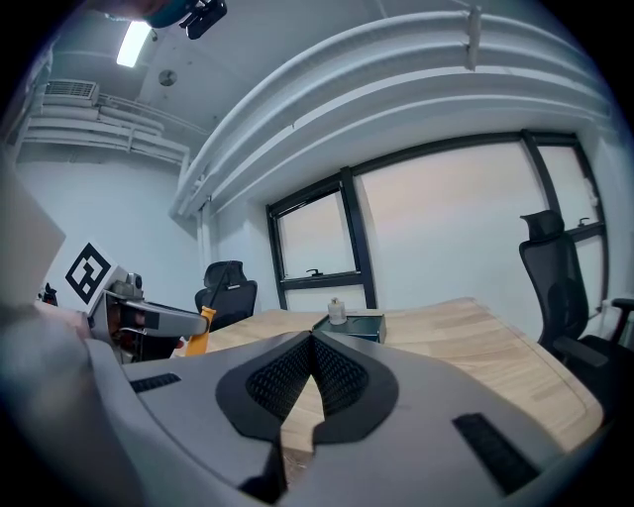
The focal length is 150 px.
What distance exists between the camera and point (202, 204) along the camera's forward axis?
4.593 feet

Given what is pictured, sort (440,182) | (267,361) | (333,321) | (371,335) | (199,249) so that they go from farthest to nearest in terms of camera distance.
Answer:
(199,249) → (440,182) → (333,321) → (371,335) → (267,361)

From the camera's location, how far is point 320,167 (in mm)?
1089

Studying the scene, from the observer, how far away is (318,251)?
4.279 feet

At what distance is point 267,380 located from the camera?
5.7cm

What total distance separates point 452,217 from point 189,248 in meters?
2.648

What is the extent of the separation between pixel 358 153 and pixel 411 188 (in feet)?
1.530

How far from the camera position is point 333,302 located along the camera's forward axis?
54.7cm

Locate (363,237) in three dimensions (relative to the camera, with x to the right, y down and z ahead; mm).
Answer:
(342, -132, 1039)

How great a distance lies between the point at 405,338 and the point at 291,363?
1.703ft

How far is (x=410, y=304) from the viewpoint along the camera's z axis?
95.1 centimetres

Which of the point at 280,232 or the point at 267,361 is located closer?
the point at 267,361

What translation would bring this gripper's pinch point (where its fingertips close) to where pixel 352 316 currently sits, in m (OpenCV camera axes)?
(0.154, 0.190, 0.458)

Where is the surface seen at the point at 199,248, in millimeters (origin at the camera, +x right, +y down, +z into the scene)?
(-1359, -88, 1504)

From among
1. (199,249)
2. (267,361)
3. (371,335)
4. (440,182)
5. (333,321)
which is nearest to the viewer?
(267,361)

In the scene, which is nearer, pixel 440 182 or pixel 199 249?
pixel 440 182

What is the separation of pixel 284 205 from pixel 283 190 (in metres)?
0.153

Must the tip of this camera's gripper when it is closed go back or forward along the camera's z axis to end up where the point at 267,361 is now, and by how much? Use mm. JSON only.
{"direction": "back", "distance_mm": 46}

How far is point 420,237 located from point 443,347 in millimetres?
806

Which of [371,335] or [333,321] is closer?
[371,335]

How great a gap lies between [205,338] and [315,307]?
122.5 centimetres

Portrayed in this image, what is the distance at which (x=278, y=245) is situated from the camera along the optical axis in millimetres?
1482

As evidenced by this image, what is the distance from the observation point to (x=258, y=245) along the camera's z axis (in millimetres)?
1352

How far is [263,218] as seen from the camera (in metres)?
1.441

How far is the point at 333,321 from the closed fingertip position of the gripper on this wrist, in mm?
469

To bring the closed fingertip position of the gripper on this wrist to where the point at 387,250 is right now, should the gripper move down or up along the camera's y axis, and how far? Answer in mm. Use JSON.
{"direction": "up", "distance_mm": 93}

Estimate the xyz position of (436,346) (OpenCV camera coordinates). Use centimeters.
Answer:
(35.5, 26.6, 32.7)
